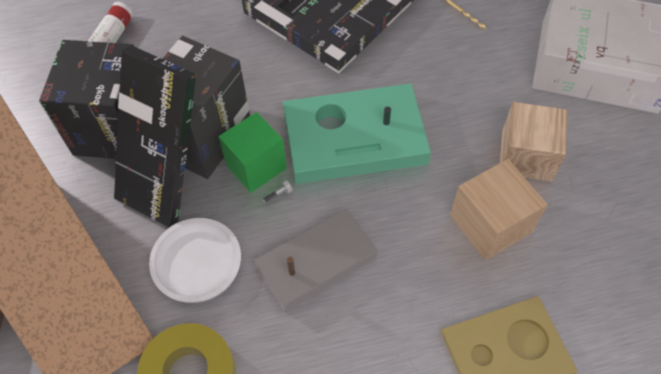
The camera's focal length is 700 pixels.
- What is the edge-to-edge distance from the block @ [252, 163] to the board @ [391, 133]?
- roughly 0.005 m
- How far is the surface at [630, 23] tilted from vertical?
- roughly 90 deg
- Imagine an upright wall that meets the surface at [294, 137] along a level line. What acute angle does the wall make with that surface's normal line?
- roughly 0 deg
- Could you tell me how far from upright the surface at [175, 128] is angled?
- roughly 28 deg
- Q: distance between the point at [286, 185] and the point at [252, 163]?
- roughly 0.039 m
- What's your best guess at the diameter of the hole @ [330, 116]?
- roughly 0.027 m
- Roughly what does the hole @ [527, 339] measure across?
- roughly 0.031 m
